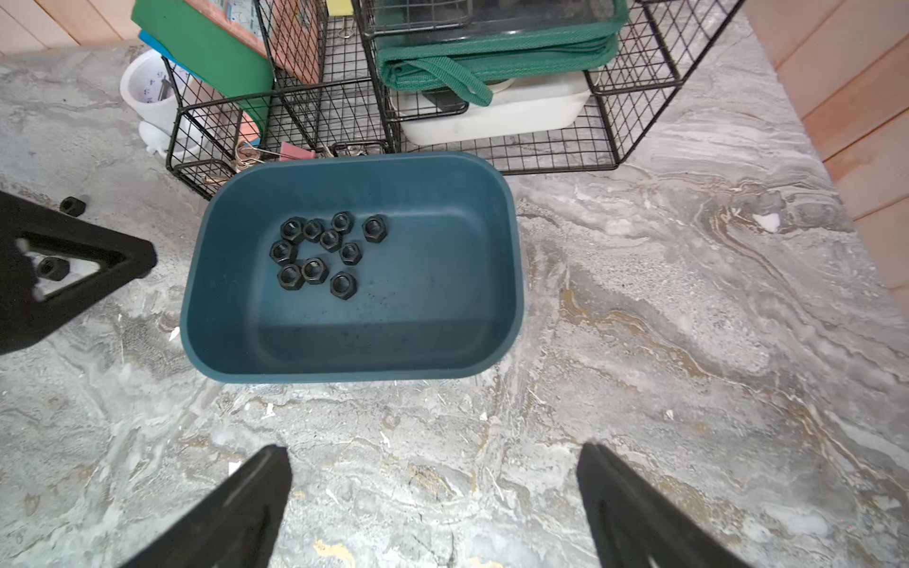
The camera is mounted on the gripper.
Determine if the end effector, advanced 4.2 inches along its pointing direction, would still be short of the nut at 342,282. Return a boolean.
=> true
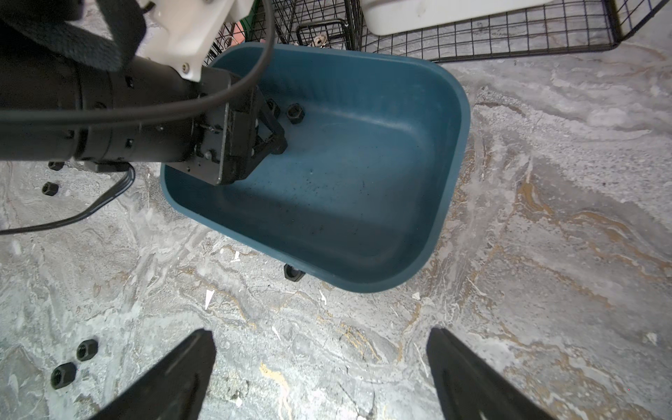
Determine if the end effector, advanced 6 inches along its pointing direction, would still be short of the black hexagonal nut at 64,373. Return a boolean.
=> false
